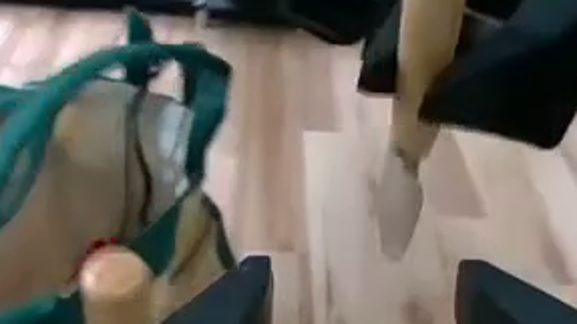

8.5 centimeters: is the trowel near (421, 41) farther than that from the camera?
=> Yep
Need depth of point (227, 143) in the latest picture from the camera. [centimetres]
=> ~54.3 centimeters
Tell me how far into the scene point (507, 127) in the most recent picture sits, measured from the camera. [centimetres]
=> ~23.0 centimeters
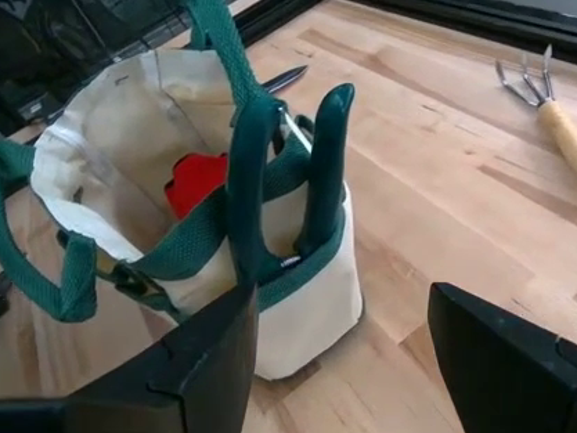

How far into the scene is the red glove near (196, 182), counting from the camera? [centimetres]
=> ~31.1 centimeters
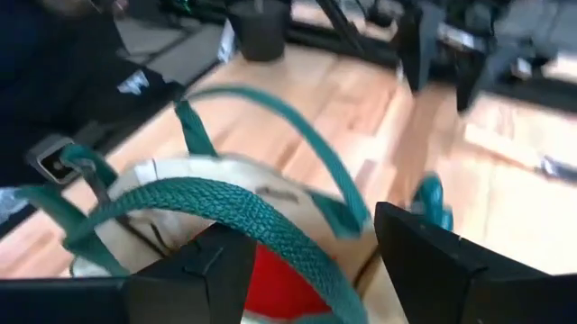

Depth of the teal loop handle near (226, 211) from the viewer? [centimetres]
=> ~9.1 centimeters
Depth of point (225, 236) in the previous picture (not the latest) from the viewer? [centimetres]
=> ~18.1 centimeters
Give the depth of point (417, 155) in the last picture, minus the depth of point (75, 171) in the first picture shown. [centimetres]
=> 8.3 centimeters
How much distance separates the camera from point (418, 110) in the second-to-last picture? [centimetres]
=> ~39.4 centimeters
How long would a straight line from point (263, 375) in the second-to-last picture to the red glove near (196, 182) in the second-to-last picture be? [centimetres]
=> ~13.6 centimeters
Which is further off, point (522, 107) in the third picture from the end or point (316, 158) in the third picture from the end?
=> Point (316, 158) in the third picture from the end
